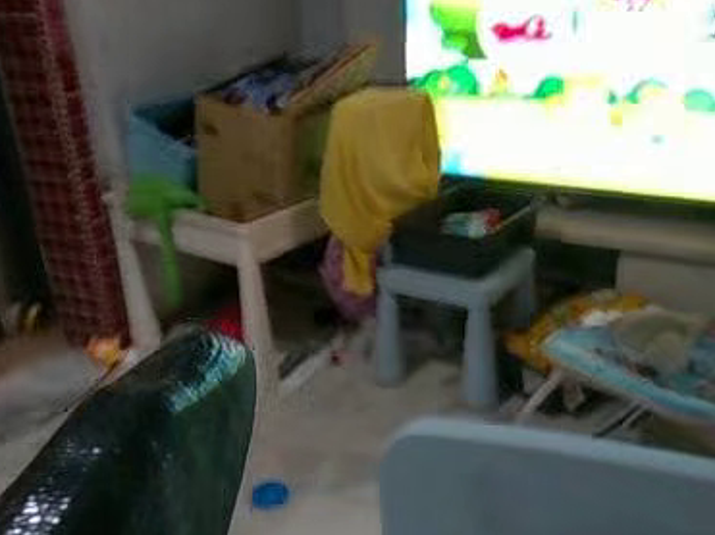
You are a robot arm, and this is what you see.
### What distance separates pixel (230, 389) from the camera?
About 9.4 centimetres.

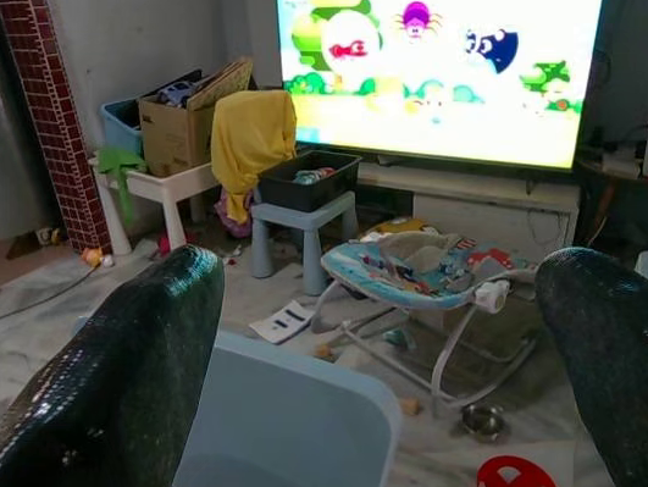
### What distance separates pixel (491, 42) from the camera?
About 158.1 centimetres.

